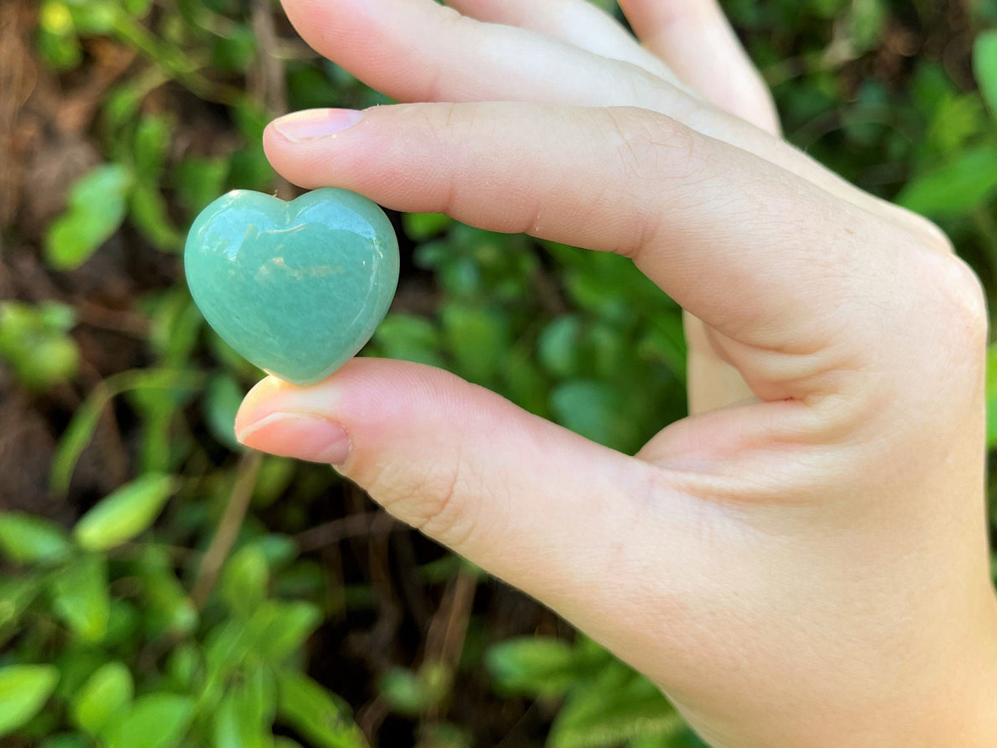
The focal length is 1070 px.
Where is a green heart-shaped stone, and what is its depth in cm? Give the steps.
Location: (294, 277)
Edge pixels: (184, 264), (394, 288)
Size in pixels = sqrt((394 - 184)**2 + (288 - 264)**2) = 211 px
Actual size ~ 3.2 cm
Distance from the camera = focal length * actual size / size in pixels = 1070 * 3.2 / 211 = 16.2 cm
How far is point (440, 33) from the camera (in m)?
0.176
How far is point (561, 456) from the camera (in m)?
0.160
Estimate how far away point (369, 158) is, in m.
0.158
